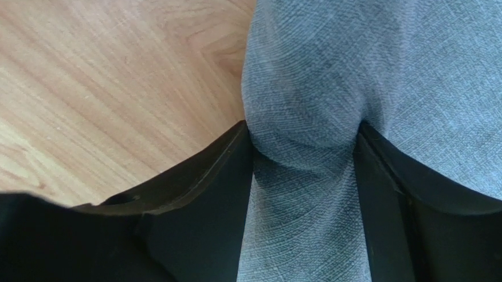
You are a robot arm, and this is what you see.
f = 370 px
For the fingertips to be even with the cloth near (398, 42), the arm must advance 1.4 centimetres.
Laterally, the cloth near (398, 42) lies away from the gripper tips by 3.3 centimetres right.
